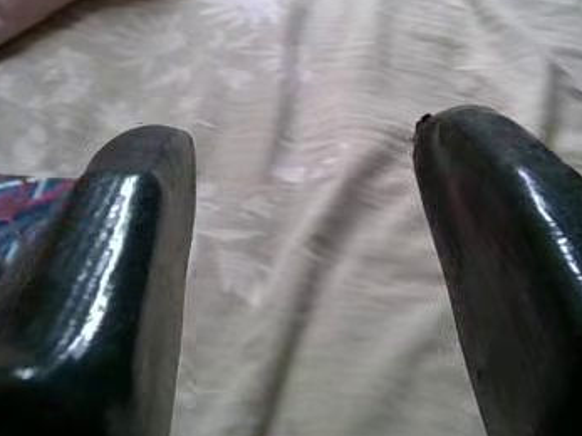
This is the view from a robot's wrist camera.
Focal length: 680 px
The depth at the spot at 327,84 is 56 cm.
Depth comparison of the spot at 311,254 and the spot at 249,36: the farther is the spot at 249,36.
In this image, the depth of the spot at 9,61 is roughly 56 cm.
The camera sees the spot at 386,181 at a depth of 50 cm.
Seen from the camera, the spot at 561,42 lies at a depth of 61 cm.
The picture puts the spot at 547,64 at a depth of 59 cm.
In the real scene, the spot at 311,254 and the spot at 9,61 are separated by 32 cm, point to point.
